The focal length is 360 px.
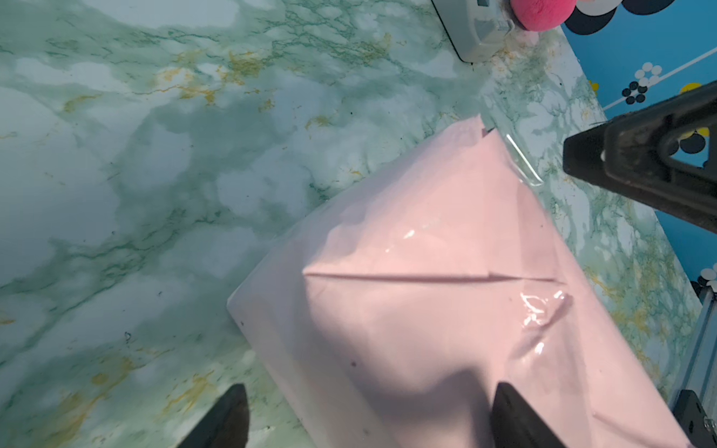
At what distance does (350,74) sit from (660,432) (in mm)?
256

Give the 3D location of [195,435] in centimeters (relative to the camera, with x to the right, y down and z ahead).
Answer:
(-3.3, 3.9, 7.7)

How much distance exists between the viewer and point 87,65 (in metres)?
0.185

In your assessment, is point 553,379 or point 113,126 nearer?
point 553,379

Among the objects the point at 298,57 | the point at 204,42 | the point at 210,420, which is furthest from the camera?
the point at 298,57

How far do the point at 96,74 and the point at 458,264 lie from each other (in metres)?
0.203

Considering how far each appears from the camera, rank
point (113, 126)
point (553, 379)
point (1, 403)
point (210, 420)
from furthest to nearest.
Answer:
point (113, 126) > point (1, 403) > point (553, 379) > point (210, 420)

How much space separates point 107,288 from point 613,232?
1.614 feet

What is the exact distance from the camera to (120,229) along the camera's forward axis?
0.579 ft

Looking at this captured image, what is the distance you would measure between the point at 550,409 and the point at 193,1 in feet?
0.879

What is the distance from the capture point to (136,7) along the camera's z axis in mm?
204

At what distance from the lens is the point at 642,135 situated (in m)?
0.110

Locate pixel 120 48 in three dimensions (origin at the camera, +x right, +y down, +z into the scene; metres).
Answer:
(-0.130, -0.090, 0.195)

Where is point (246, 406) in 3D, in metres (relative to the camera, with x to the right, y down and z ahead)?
(-0.029, 0.045, 0.101)

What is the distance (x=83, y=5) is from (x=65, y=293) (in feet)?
0.466

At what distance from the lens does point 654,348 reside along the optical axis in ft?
1.325

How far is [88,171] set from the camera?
0.175m

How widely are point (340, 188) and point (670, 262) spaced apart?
0.507 metres

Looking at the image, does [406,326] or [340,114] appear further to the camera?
[340,114]

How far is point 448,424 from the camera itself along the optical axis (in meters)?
0.088

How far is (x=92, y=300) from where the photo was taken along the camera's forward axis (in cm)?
16.5

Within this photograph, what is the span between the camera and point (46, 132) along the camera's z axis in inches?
6.69

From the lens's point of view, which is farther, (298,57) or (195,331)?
(298,57)
